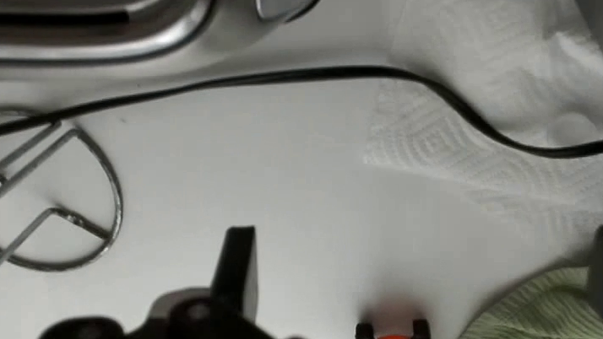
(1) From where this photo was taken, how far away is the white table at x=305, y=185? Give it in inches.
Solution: Approx. 16.2 inches
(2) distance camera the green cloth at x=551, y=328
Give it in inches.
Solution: Approx. 16.4 inches
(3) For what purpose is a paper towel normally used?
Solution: Wiping up spills and drying surfaces.
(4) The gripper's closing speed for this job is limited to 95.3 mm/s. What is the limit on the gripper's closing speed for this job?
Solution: The gripper's closing speed is limited to 95.3 mm/s.
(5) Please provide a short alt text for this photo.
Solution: A robot's wrist camera looks down on a white surface with assorted household items.
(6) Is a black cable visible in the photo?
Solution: Yes, it is.
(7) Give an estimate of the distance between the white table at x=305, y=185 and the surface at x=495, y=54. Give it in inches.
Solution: Approx. 5.7 inches
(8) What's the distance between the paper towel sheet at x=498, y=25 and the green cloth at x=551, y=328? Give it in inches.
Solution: Approx. 8.2 inches
